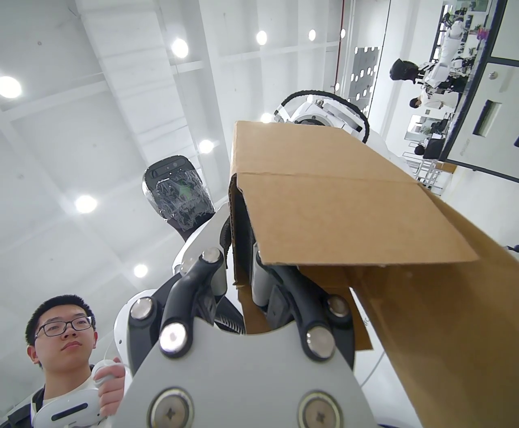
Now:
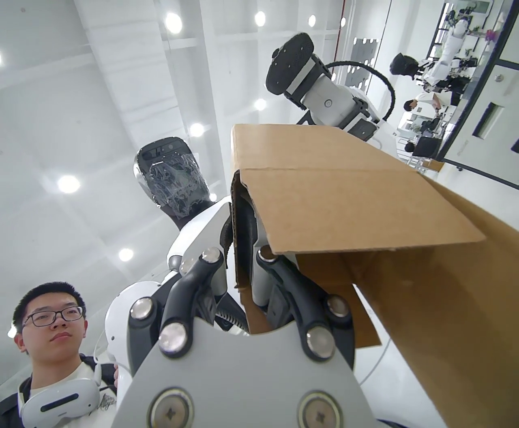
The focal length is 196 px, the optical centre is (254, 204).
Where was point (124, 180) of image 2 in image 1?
[138, 197]
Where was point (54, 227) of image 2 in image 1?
[72, 245]
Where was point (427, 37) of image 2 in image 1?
[430, 39]
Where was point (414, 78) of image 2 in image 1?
[415, 81]
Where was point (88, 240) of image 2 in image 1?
[104, 257]
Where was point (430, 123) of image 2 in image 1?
[439, 125]
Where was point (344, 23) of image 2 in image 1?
[344, 34]
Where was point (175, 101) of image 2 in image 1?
[184, 121]
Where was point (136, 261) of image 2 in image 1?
[150, 277]
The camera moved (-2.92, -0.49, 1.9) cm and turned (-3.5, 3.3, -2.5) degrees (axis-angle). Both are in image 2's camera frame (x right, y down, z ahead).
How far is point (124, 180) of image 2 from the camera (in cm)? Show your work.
Match in image 1: (138, 197)
Lens distortion: small
With the camera's turn undone = (138, 197) rotated by (3.5, -3.3, 2.5) degrees = (122, 179)
Disparity in x = 122 - 124 = -2 px, too small to triangulate
Depth by eye ~ 334.7 cm
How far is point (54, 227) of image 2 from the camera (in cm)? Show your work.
Match in image 1: (72, 245)
Lens distortion: too large to triangulate
Depth by eye ~ 290.5 cm
